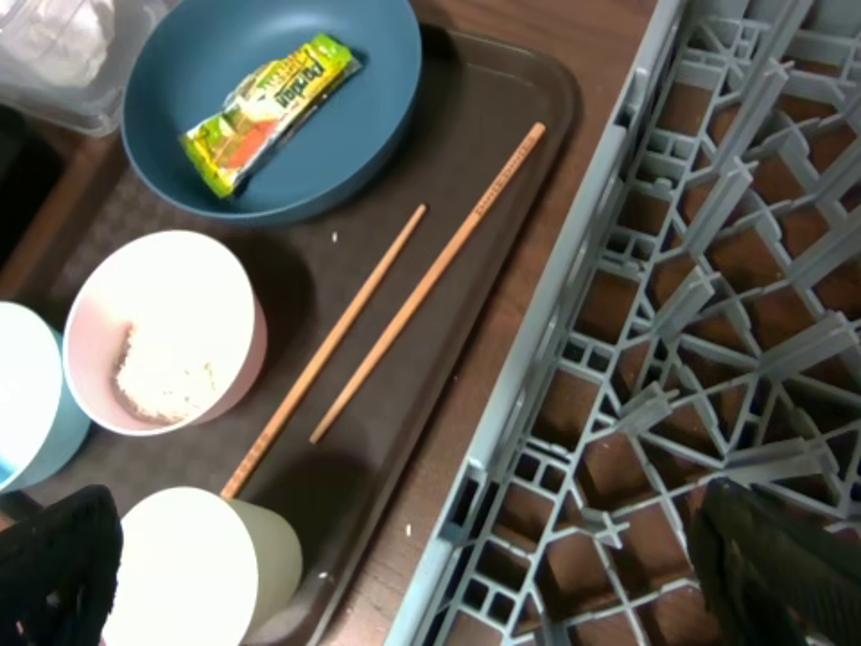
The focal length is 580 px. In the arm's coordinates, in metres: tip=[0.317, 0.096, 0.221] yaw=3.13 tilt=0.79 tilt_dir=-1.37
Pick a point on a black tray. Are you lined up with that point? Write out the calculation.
Black tray: pixel (495, 88)
Where the gripper would land, going straight down: (476, 529)
Gap right in the picture ≈ 0.018 m
Gap up in the picture ≈ 0.275 m
Picture right, in the arm's axes = (cos(yaw), sin(yaw)) = (cos(3.13), sin(3.13)) = (-1.000, 0.012)
Picture up, in the arm's axes = (-sin(yaw), cos(yaw)) = (-0.012, -1.000)
Move = gap right · picture right + gap up · picture up = 0.018 · (-1.000, 0.012) + 0.275 · (-0.012, -1.000) = (-0.021, -0.275) m
New position = tip + move = (0.317, 0.096) + (-0.021, -0.275) = (0.296, -0.179) m
Length of the move = √((-0.021)² + (-0.275)²) = 0.276 m
Lined up (within 0.02 m)? 0.276 ≥ 0.02, so no
